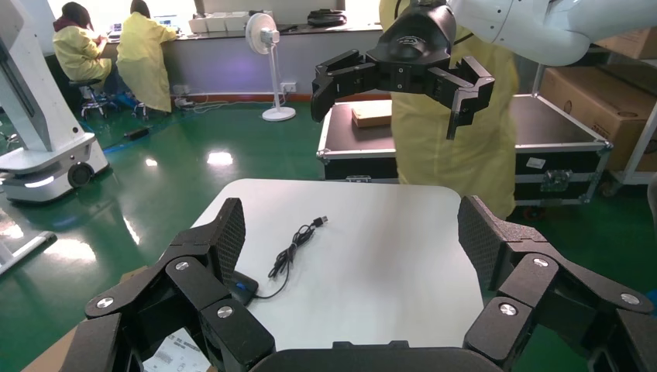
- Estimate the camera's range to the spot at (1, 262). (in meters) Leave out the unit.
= 1.684
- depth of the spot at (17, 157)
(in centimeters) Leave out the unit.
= 217.8
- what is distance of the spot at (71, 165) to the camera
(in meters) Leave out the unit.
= 2.303
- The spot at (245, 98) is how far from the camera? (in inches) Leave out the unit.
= 147.0
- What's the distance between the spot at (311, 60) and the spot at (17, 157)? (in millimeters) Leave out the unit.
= 2414
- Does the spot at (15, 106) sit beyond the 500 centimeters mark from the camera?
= no
